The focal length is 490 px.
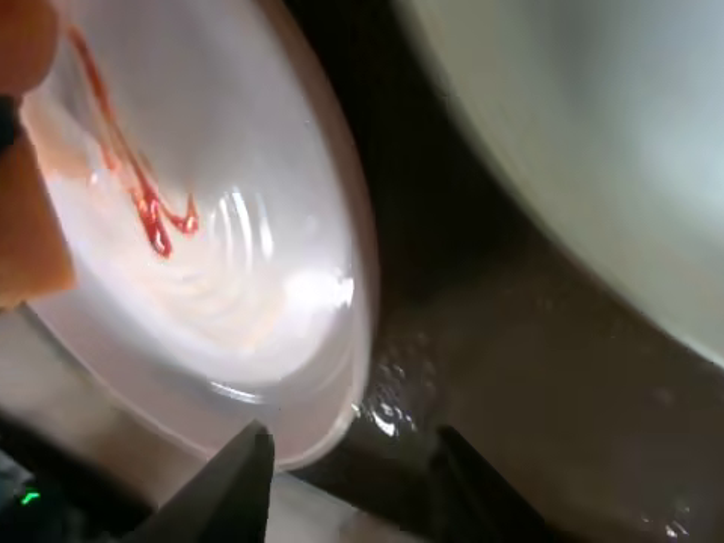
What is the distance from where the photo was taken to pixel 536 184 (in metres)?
0.08

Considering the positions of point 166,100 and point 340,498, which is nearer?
point 166,100

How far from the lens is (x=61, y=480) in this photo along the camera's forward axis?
407mm

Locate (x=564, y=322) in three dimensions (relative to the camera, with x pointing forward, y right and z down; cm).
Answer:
(10.3, 4.2, 1.1)

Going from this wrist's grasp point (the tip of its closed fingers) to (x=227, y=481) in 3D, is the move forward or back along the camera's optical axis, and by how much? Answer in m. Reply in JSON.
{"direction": "back", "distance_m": 0.026}

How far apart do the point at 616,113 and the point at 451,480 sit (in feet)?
0.20

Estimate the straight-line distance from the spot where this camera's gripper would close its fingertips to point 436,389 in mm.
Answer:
45

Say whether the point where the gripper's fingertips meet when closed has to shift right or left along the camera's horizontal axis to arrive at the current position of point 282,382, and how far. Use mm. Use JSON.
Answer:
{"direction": "left", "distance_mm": 24}

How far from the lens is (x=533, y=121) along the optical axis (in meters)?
0.07

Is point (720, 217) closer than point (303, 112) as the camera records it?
Yes

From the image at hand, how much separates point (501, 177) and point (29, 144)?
0.407ft

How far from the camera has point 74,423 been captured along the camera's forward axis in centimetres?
34.7

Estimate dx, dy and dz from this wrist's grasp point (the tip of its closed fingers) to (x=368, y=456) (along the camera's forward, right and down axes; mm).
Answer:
(72, 5, 28)

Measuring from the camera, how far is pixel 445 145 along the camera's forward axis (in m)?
0.10

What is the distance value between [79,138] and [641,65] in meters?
0.17

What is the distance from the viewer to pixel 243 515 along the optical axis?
7.5 cm

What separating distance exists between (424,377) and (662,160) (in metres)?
0.08

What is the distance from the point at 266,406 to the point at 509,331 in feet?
0.32

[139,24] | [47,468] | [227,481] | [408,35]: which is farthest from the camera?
[47,468]

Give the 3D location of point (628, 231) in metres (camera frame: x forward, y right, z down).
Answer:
(0.077, 0.041, -0.006)

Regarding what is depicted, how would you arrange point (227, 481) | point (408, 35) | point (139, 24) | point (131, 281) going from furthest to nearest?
point (131, 281)
point (139, 24)
point (408, 35)
point (227, 481)

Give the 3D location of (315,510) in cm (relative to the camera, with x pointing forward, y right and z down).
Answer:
(20.9, -2.0, 10.2)

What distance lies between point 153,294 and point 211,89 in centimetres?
9.6

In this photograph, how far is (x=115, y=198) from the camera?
169 millimetres

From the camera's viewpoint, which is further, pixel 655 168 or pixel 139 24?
pixel 139 24

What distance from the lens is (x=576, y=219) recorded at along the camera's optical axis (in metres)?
0.08

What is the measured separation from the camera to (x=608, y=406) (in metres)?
0.11
